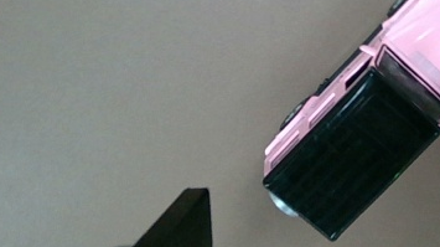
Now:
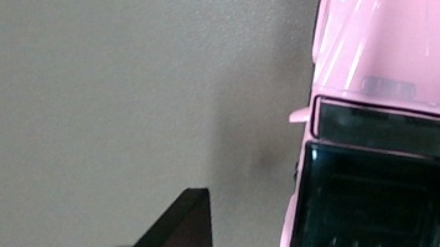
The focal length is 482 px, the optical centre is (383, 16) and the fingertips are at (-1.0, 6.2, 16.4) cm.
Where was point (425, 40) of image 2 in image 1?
out of view
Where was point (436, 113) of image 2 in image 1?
out of view
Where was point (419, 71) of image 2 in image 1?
out of view
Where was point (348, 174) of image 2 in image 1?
[383, 98]
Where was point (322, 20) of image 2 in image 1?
[411, 3]
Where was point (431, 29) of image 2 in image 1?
out of view
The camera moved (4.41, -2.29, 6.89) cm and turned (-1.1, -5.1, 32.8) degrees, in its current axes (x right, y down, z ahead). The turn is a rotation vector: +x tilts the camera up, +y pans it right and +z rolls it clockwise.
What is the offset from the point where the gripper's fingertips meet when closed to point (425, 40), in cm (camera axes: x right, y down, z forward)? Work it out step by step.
Match in image 1: out of view, so can't triangulate
Depth by eye ≈ 14.7 cm
Right of the camera = (x - centre x) * depth / focal length = (425 - 383) * 14.7 / 482 = 1.3 cm
Down from the camera = (y - centre y) * depth / focal length = (40 - 16) * 14.7 / 482 = 0.7 cm
Offset = (right, down, depth) - fingertips = (1.3, 0.7, 14.7) - (-1.0, 6.2, 16.4) = (2.3, -5.5, -1.7) cm
Between the fingers? no
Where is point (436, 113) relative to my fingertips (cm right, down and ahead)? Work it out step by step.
Match in image 1: out of view, so can't triangulate
Depth by eye ≈ 14.5 cm
Right of the camera = (x - centre x) * depth / focal length = (436 - 383) * 14.5 / 482 = 1.6 cm
Down from the camera = (y - centre y) * depth / focal length = (113 - 16) * 14.5 / 482 = 2.9 cm
Offset = (right, down, depth) - fingertips = (1.6, 2.9, 14.5) - (-1.0, 6.2, 16.4) = (2.6, -3.3, -1.9) cm
Between the fingers? no
